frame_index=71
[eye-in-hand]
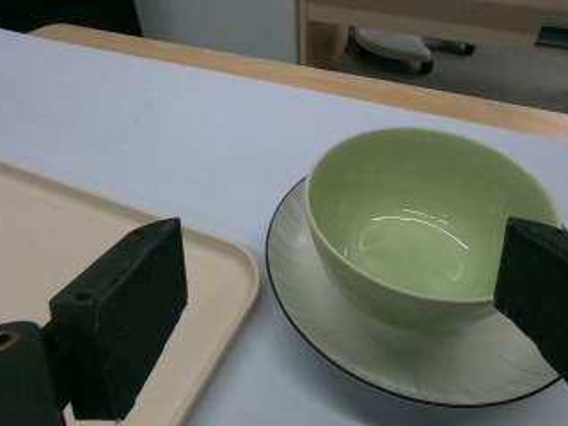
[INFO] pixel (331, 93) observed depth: 44 cm
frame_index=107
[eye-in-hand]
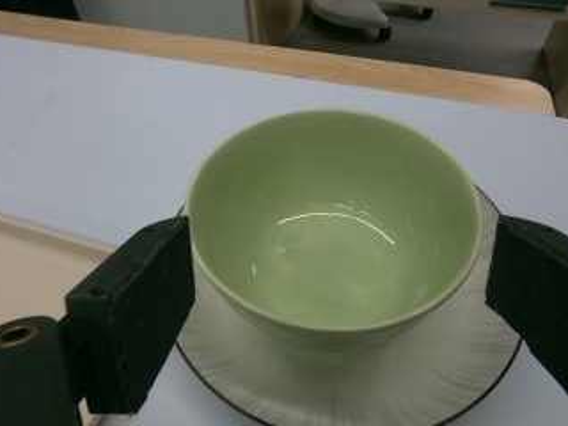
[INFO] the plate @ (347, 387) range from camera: 17 cm
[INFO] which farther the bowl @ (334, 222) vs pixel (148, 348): the bowl @ (334, 222)
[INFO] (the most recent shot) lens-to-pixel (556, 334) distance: 7 cm
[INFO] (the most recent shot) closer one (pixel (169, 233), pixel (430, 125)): pixel (169, 233)
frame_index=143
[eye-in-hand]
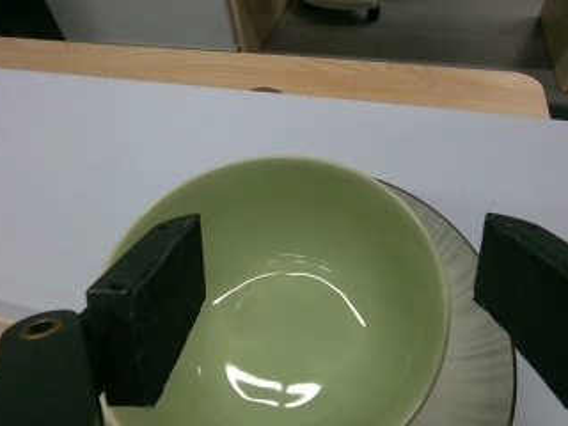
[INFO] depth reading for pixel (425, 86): 34 cm
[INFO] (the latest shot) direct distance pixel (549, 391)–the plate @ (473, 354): 4 cm
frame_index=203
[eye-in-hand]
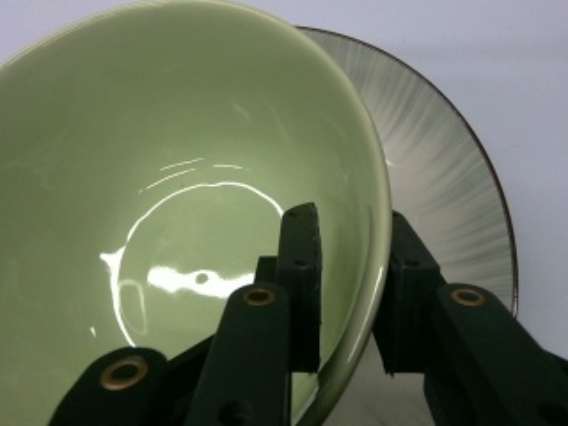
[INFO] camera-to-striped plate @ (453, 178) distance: 12 cm
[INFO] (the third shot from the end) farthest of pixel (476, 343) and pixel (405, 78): pixel (405, 78)
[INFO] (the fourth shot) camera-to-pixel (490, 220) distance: 11 cm
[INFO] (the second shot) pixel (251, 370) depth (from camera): 17 cm
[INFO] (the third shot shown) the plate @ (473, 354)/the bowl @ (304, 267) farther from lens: the bowl
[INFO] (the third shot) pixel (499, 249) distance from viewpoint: 9 cm
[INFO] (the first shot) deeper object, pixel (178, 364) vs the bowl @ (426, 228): the bowl @ (426, 228)
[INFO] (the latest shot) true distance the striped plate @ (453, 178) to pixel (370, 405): 7 cm
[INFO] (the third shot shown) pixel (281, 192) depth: 17 cm
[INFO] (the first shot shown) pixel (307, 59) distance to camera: 147 cm
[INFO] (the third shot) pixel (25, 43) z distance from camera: 48 cm
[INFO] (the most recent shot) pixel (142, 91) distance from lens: 11 cm
